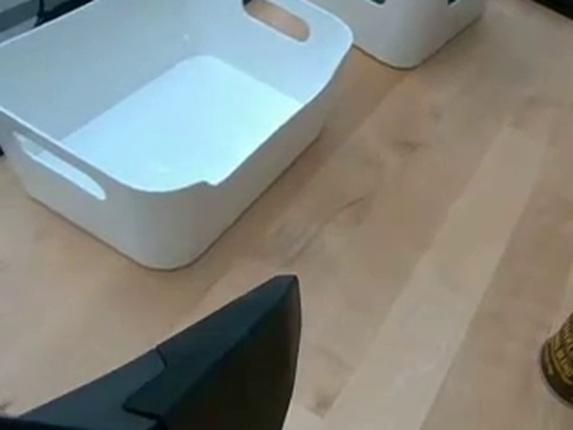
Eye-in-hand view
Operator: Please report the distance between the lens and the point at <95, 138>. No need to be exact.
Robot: 407 millimetres
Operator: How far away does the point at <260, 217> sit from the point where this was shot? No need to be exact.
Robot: 384 millimetres
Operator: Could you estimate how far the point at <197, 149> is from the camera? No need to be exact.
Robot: 413 millimetres
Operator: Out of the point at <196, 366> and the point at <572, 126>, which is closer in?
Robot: The point at <196, 366>
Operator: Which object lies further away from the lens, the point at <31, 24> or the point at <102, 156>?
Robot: The point at <31, 24>
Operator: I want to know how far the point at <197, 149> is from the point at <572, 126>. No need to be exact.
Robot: 321 millimetres
